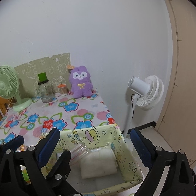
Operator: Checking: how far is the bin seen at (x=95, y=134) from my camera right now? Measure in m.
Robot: roughly 0.212 m
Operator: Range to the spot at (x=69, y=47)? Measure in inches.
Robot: roughly 21.3 in
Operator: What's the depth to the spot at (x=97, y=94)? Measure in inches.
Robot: roughly 23.5 in
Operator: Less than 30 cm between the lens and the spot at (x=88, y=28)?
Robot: no
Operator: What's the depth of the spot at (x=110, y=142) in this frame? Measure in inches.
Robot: roughly 9.3 in
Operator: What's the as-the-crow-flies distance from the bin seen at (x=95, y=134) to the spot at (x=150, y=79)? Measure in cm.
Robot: roughly 61.9 cm
